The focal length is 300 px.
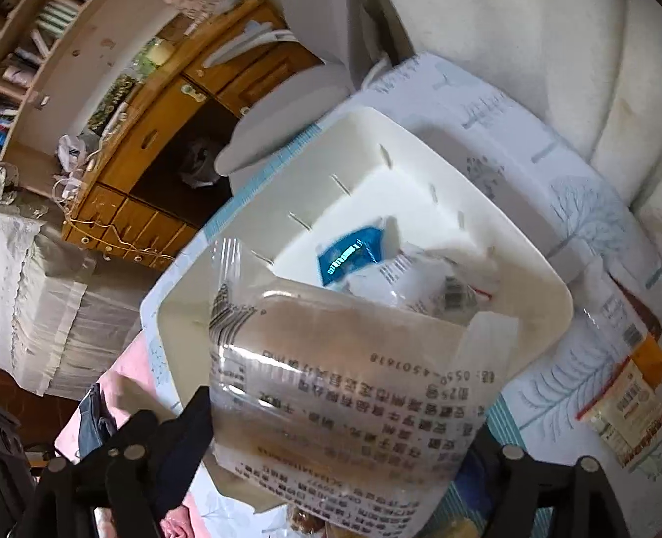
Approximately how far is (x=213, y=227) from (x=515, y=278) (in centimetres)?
40.0

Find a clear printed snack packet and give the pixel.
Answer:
[351,393]

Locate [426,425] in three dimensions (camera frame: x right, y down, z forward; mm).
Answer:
(26, 41, 70)

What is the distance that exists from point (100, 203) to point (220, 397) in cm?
121.6

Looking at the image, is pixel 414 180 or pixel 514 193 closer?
pixel 514 193

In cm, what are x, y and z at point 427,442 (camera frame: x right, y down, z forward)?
(2.7, 4.7, 7.0)

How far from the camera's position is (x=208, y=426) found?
0.301 ft

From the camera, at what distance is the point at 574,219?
0.708 feet

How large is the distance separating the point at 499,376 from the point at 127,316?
1.676m

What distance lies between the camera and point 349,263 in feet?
0.923

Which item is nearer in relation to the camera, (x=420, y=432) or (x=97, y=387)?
(x=420, y=432)

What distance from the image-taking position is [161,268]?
1.334m

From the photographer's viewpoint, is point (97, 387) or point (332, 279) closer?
point (332, 279)

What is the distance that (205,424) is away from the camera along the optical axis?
0.089m

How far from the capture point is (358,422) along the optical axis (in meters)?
0.075

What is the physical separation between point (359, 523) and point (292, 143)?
430 millimetres

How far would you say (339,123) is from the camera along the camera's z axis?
10.10 inches

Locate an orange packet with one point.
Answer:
(633, 401)

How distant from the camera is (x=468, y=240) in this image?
0.258 meters
